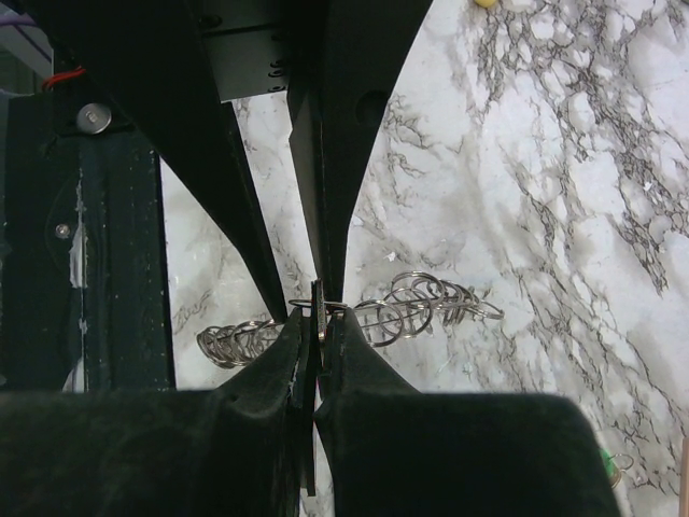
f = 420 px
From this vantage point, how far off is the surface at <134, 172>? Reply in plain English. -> Along the camera's viewing axis, the surface at <134, 172> is 35.2 centimetres out.
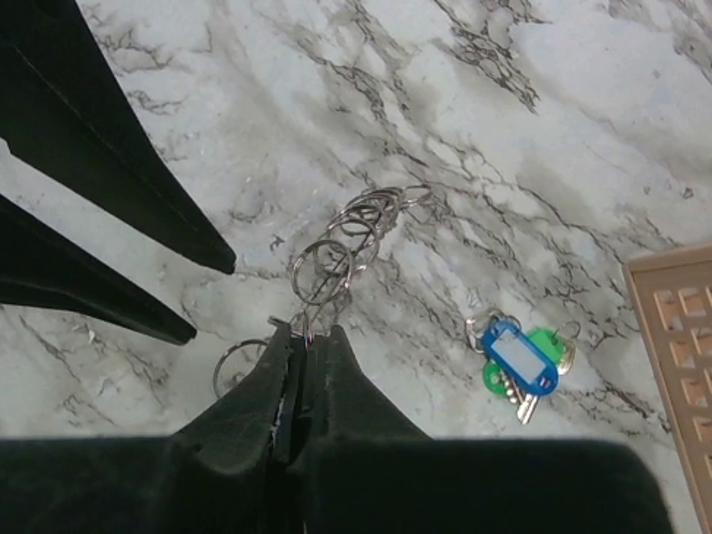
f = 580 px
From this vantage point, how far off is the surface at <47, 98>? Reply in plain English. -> Along the camera's viewing axis, the surface at <47, 98> is 10.1 centimetres out.
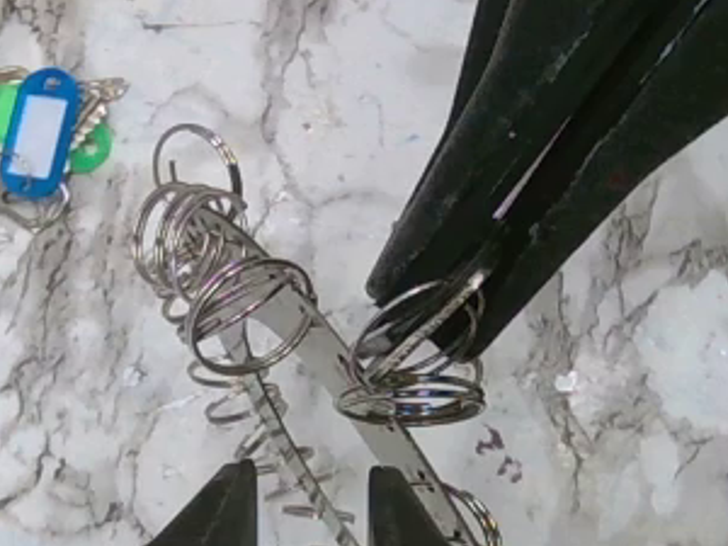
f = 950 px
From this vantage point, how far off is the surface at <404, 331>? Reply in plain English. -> Along the camera's viewing axis, the surface at <404, 331> is 13.6 centimetres out.
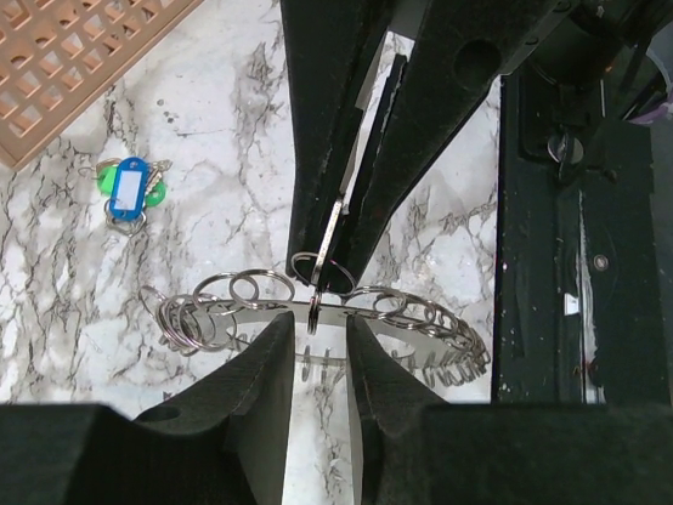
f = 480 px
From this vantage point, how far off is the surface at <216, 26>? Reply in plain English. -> Along the camera's viewing axis, the surface at <216, 26> is 40.7 centimetres out.
